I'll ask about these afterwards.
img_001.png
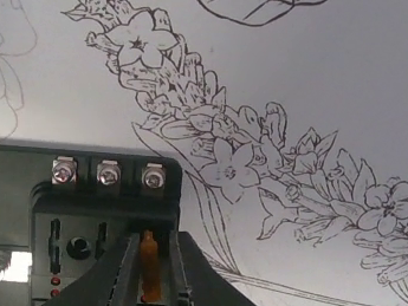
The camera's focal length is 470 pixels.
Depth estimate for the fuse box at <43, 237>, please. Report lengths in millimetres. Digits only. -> 145
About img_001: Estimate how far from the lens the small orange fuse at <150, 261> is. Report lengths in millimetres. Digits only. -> 142
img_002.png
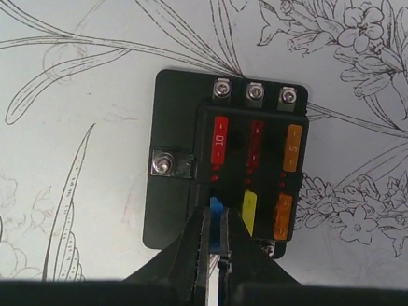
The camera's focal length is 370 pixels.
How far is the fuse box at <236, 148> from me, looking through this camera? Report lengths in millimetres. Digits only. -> 152
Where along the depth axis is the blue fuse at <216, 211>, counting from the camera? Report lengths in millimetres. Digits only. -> 136
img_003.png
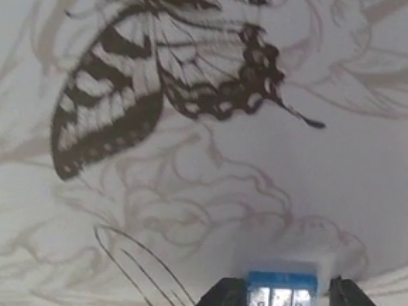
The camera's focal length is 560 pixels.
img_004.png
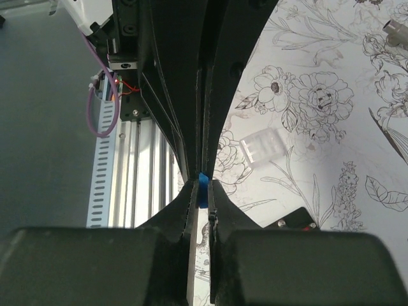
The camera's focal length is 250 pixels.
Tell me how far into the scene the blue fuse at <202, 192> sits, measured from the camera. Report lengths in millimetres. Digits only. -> 117
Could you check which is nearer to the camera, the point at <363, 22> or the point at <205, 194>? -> point at <205, 194>
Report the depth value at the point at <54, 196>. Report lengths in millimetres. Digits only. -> 452
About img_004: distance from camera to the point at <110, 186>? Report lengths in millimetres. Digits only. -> 439
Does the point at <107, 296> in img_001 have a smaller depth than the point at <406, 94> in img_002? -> Yes
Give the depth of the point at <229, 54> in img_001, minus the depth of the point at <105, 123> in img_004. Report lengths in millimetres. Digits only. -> -327
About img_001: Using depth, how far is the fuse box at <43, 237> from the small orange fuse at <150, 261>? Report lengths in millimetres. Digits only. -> 36
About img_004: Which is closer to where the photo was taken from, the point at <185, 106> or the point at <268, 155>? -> point at <185, 106>
